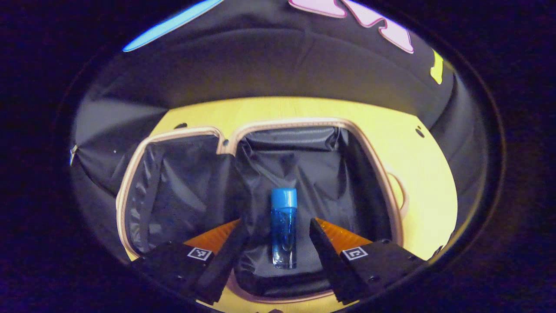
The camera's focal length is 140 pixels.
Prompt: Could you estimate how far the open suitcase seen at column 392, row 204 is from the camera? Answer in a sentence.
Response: The z-distance from the camera to the open suitcase seen at column 392, row 204 is 13.5 cm.

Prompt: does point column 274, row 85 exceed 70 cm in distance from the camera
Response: Nope.

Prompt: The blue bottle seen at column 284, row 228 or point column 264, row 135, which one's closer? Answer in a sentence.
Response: Looking at point column 264, row 135 and the blue bottle seen at column 284, row 228, what sits nearer the lens is the blue bottle seen at column 284, row 228.

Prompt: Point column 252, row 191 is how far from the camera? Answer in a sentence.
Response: In camera coordinates, point column 252, row 191 has a depth of 22.0 cm.

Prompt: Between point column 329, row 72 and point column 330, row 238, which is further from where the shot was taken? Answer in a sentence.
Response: Of point column 330, row 238 and point column 329, row 72, the more remote from the camera is point column 329, row 72.

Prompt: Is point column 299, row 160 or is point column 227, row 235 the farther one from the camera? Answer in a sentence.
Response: In this photo, of point column 299, row 160 and point column 227, row 235, the more distant one is point column 299, row 160.

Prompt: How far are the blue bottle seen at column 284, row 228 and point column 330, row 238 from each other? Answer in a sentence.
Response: From the blue bottle seen at column 284, row 228 to point column 330, row 238 it is 8.1 cm.

